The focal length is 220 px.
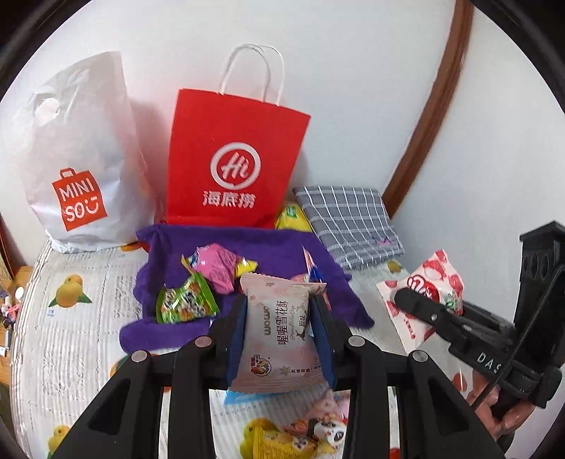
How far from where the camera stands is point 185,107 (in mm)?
244

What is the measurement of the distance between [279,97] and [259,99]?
4.7 centimetres

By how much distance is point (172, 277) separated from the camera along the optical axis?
1.025 feet

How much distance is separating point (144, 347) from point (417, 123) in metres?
0.883

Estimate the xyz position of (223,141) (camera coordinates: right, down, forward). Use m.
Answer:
(-0.085, -0.161, 0.303)

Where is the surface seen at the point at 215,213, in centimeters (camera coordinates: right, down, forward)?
(-11.7, -5.9, 38.9)

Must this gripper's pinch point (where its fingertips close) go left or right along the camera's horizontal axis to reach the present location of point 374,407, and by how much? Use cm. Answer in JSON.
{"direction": "right", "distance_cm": 2.7}

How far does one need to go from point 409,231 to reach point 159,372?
794mm

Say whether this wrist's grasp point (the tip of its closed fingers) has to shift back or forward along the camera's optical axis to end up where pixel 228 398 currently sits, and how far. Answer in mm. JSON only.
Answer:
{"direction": "forward", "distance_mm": 47}

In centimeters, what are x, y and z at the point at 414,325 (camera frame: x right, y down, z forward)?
(10.8, 6.4, 14.0)

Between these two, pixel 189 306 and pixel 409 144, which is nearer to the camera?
pixel 189 306

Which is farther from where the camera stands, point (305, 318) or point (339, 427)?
point (339, 427)

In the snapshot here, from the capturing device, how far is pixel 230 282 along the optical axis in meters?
0.279

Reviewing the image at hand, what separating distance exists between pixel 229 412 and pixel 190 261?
0.218 m

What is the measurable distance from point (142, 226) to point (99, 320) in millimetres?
183

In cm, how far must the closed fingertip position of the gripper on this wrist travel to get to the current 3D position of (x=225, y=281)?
16.4

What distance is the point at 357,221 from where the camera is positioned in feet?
1.872

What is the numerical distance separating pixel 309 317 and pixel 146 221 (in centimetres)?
34.9

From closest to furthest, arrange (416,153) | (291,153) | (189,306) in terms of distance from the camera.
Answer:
(189,306)
(291,153)
(416,153)

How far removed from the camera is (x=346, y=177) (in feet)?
1.948

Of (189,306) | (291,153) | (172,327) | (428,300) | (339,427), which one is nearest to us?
(428,300)

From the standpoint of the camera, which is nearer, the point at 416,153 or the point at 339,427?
the point at 339,427

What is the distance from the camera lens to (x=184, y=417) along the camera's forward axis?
0.040 meters

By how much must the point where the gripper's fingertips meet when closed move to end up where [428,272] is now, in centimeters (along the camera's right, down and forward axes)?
(12.3, -1.2, 1.6)

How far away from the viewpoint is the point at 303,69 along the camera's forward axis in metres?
0.341

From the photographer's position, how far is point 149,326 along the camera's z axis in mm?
205

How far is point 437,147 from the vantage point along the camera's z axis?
52.0cm
